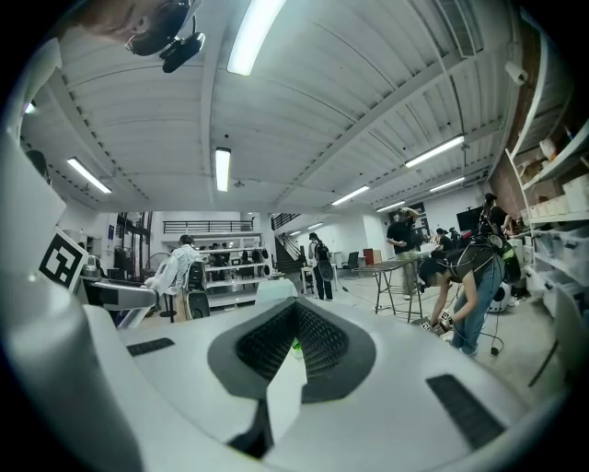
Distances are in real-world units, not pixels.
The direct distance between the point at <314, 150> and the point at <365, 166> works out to 1.40 metres.
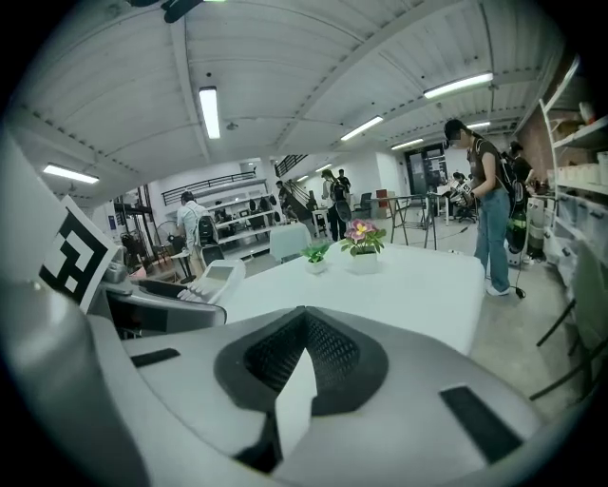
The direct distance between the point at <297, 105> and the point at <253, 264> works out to 3.40 metres.
